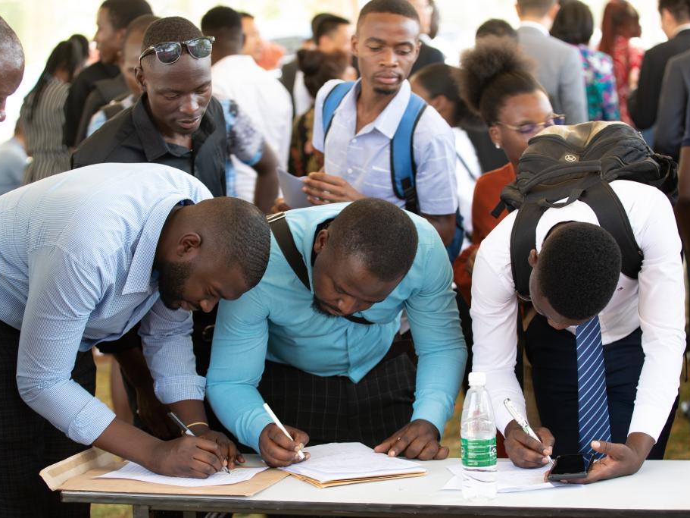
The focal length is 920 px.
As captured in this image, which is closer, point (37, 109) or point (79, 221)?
point (79, 221)

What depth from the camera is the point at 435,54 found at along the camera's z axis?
5038 mm

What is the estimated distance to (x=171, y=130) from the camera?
3.01 metres

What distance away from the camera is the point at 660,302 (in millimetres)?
2284

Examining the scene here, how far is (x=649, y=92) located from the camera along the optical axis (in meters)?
5.24

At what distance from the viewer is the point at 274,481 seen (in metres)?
2.26

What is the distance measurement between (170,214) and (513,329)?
947 millimetres

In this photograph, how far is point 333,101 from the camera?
11.3ft

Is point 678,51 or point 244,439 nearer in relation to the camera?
point 244,439

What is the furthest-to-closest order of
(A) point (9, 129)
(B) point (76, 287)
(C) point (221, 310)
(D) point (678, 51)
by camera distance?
(A) point (9, 129) → (D) point (678, 51) → (C) point (221, 310) → (B) point (76, 287)

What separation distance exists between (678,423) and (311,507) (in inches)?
127

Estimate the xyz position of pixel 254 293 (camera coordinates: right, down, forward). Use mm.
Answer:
(-252, 95, 2559)

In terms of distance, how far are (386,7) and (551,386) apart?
1.50 m

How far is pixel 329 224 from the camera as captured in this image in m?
2.50

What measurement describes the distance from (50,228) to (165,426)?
94cm

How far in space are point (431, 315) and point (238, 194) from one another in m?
2.04

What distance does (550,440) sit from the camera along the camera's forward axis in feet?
7.66

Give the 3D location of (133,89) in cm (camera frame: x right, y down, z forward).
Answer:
(-91, -72, 393)

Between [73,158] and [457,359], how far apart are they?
137 centimetres

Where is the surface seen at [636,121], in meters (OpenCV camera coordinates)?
(1.69, -0.80, 5.32)

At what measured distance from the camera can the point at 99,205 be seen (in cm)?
219

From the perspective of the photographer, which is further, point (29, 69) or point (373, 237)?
point (29, 69)

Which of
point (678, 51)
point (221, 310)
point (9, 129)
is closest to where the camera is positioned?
point (221, 310)
